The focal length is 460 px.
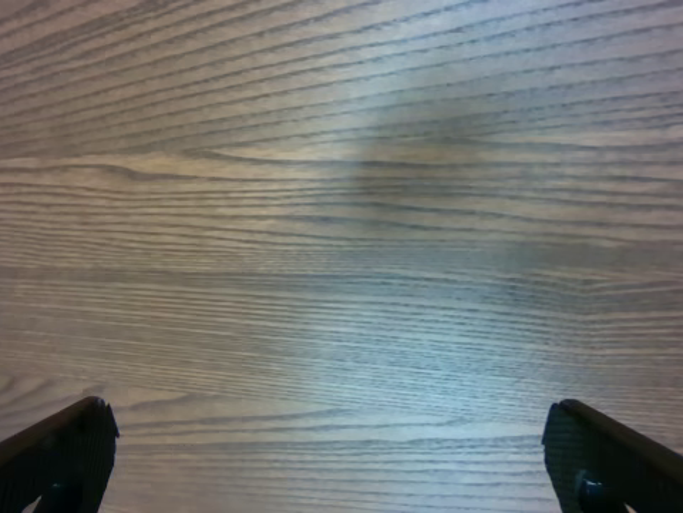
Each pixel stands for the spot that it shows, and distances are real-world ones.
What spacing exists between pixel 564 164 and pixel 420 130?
0.228 ft

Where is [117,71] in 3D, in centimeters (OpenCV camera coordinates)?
(-12.5, -10.3, 25.2)

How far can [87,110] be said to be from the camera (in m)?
0.26

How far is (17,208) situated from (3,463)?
0.961ft

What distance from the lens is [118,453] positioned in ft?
1.16

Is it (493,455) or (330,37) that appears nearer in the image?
(330,37)

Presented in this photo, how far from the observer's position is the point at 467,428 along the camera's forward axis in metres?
0.28

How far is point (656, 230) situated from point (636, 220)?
1.0 cm

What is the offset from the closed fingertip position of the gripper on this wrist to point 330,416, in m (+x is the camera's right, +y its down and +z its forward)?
(-0.004, 0.068, 0.202)

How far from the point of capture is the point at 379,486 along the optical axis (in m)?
0.31

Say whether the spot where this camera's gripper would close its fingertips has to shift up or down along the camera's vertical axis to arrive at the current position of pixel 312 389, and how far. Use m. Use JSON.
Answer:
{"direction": "down", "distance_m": 0.050}

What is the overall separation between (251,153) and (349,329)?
115 millimetres

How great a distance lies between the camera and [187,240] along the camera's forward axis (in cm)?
27.7

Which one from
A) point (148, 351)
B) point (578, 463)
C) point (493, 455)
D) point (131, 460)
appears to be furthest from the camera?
point (131, 460)

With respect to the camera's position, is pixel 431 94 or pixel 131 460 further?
pixel 131 460

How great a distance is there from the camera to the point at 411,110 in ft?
0.74

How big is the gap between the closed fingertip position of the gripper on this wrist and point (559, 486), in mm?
47

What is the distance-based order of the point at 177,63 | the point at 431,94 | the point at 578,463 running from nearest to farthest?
the point at 578,463, the point at 431,94, the point at 177,63

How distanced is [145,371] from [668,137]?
1.087 feet

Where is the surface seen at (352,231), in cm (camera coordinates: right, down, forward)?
(0.6, -1.4, 25.3)

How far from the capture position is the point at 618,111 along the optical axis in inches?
8.21

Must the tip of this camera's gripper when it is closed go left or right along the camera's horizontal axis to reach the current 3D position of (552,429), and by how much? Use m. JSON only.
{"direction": "right", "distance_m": 0.046}

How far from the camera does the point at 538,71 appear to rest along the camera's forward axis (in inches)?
8.26

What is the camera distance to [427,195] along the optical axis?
0.24 meters

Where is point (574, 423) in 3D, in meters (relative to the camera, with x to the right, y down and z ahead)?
(0.043, 0.031, 0.086)

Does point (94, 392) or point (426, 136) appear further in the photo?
point (94, 392)

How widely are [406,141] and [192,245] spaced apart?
0.460 ft
